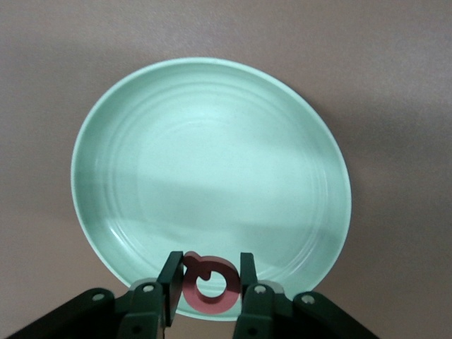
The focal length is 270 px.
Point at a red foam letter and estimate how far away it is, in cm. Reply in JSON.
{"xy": [210, 289], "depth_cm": 23.3}
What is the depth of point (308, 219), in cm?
20.3
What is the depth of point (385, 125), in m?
0.182
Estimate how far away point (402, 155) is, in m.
0.187
